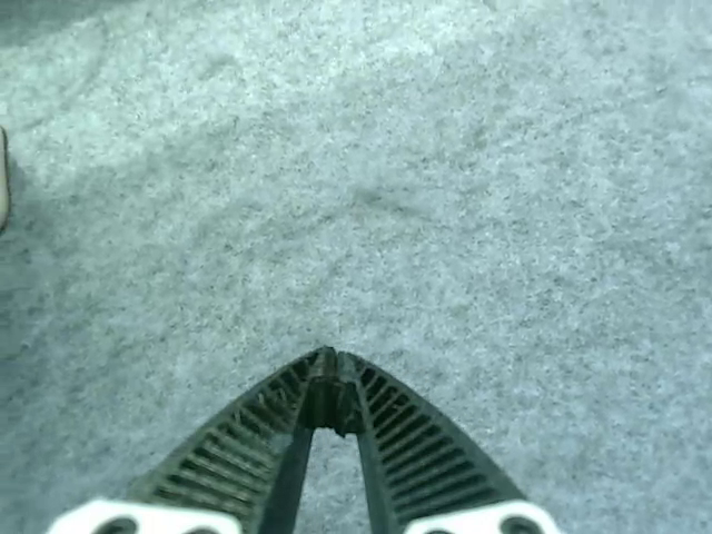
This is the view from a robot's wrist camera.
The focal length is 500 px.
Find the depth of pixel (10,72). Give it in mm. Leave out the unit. 236
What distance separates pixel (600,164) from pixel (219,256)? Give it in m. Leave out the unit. 0.145
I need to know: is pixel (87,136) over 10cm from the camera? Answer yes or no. Yes.
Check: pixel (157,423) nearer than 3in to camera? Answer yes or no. No.
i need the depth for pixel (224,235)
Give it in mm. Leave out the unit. 187
